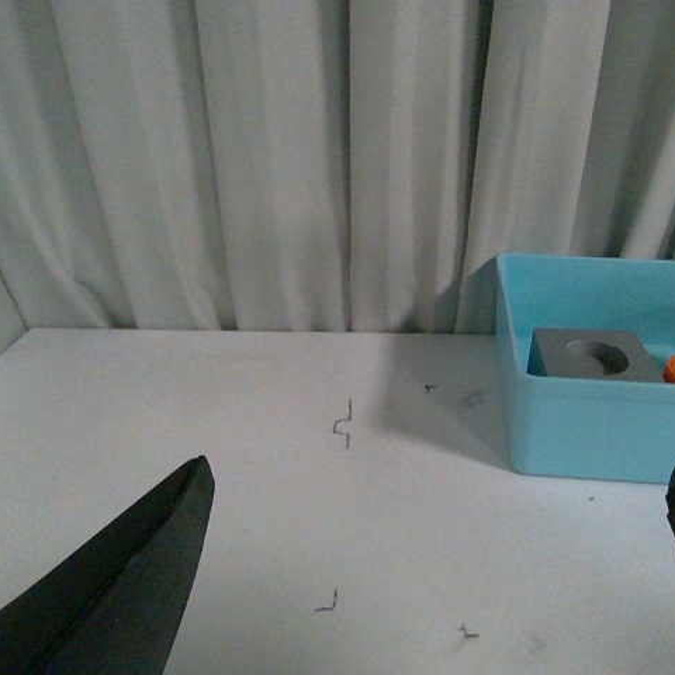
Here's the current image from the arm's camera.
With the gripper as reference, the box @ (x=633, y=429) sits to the right.
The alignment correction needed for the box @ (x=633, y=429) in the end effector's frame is 18 centimetres right and 19 centimetres down.
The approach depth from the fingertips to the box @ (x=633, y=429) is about 25 centimetres.
